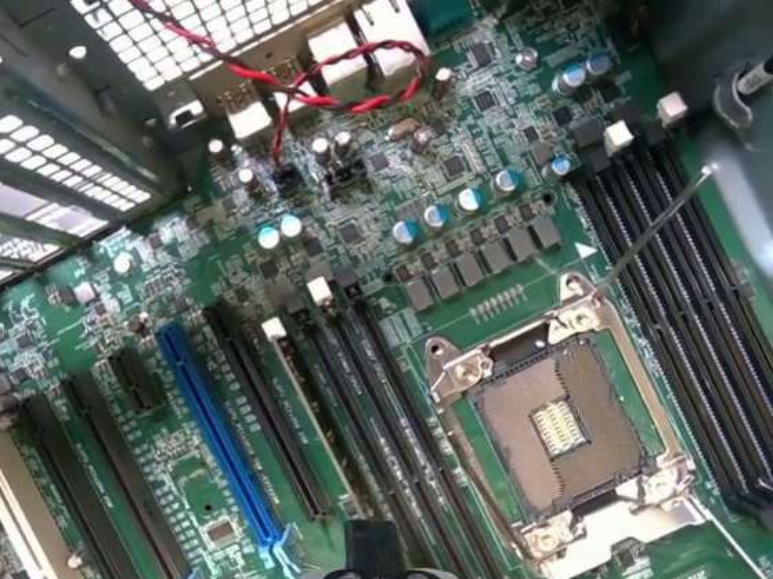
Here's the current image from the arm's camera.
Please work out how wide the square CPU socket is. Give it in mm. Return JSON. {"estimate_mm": 49}
